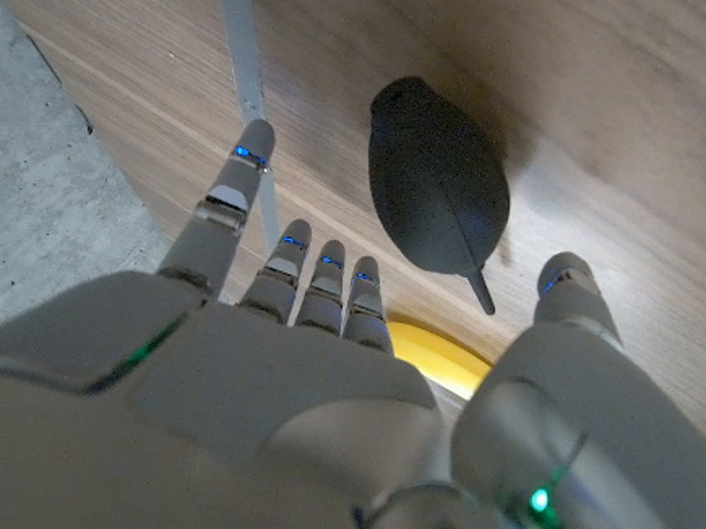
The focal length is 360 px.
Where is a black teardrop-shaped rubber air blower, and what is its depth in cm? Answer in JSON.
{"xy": [435, 193], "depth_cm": 12.4}
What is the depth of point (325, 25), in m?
0.148
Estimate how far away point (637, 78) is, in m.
0.109
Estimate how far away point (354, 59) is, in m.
0.154
